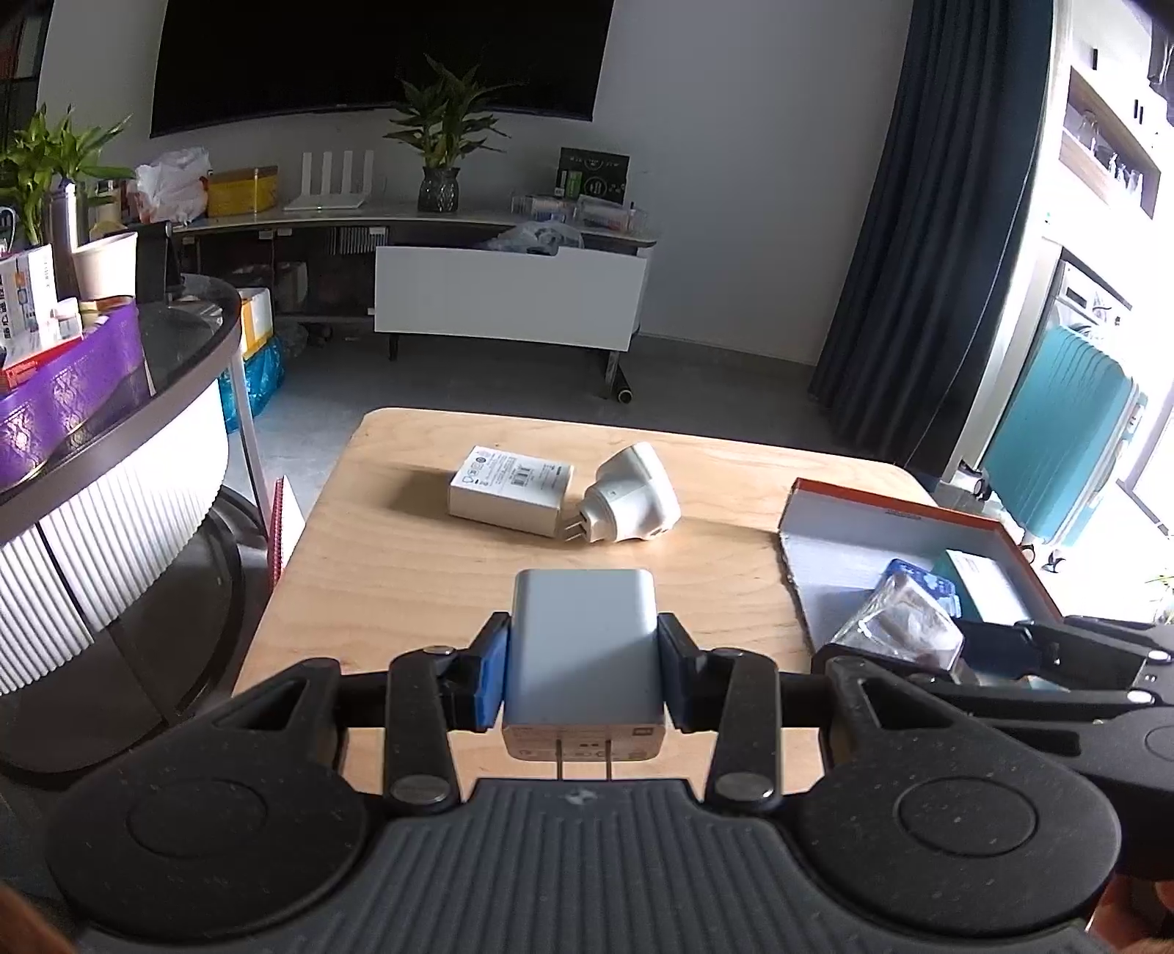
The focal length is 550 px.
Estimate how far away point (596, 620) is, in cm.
13.5
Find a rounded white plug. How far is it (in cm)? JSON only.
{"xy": [635, 494], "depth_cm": 34.4}
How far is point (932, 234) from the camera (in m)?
1.037
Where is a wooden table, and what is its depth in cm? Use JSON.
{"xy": [412, 580], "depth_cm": 31.0}
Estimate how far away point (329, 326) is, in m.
1.420
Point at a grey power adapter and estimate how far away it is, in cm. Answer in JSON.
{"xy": [584, 646], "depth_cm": 12.9}
